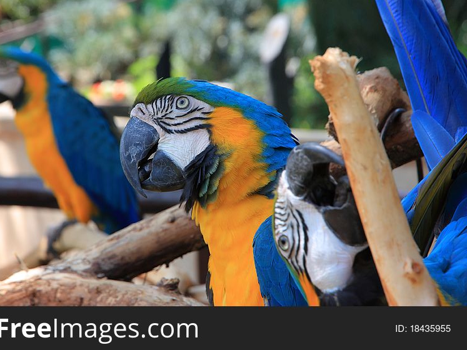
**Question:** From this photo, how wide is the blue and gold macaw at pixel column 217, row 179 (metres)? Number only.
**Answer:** 0.181

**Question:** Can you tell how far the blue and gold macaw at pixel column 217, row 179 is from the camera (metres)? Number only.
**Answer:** 1.049

